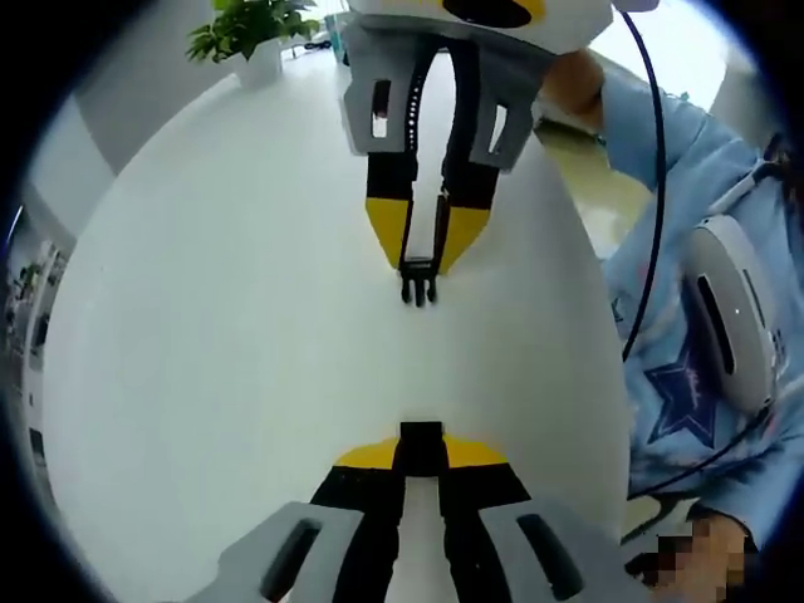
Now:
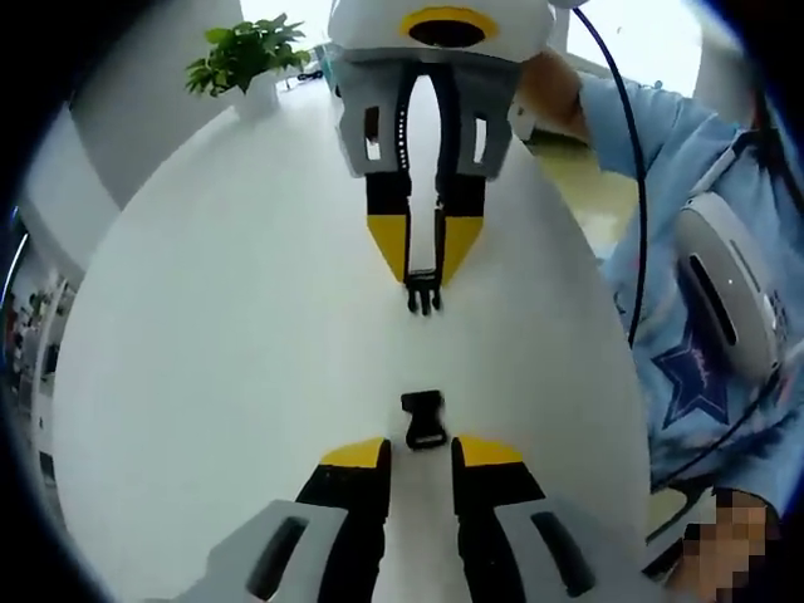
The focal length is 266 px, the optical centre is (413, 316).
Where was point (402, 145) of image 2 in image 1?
[412, 124]
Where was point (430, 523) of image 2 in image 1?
[412, 520]
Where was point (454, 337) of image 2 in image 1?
[448, 334]
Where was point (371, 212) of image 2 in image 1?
[370, 195]
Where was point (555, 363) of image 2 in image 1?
[549, 369]
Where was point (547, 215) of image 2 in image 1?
[553, 212]
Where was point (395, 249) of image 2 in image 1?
[392, 235]
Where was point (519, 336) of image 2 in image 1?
[515, 338]
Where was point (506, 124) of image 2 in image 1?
[529, 115]
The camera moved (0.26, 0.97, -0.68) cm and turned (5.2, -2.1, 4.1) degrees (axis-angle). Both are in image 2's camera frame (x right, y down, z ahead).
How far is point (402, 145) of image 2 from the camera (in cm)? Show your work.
Same point in image 1: (412, 124)
Lens distortion: too large to triangulate
Depth ~ 10.5 cm
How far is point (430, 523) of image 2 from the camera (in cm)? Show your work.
Same point in image 1: (412, 520)
Lens distortion: too large to triangulate
Depth ~ 10.3 cm
